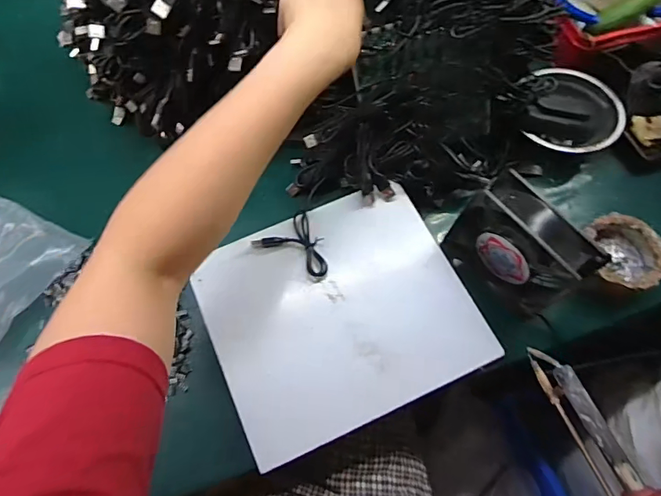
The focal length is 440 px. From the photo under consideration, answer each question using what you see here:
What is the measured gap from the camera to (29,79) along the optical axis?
0.664 m

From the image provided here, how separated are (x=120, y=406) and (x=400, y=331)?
29.1 cm

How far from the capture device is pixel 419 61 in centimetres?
47.7

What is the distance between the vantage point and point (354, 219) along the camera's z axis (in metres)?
0.484

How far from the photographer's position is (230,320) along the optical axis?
1.415ft

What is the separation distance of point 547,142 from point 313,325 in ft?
1.246

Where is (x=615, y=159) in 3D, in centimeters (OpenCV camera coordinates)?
(36.3, -11.4, 59.4)

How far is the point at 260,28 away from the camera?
436mm

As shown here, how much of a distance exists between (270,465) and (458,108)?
1.381 feet

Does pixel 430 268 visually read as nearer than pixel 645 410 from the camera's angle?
Yes

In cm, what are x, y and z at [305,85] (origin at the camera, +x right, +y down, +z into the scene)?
(-2.0, -12.1, 32.6)

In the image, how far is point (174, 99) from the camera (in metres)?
0.446

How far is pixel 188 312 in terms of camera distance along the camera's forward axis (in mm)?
468

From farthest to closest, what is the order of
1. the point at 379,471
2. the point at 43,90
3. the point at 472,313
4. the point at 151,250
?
1. the point at 43,90
2. the point at 379,471
3. the point at 472,313
4. the point at 151,250

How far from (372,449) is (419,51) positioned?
1.481ft

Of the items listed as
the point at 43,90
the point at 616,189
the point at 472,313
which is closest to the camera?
the point at 472,313

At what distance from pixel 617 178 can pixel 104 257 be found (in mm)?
608

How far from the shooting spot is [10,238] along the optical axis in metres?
0.461

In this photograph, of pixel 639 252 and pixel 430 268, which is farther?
pixel 639 252

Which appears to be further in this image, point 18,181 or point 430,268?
point 18,181

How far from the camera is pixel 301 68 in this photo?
0.323 metres

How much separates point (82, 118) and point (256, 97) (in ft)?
1.849

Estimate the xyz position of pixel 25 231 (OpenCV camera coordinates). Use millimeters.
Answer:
(-336, -18, 460)
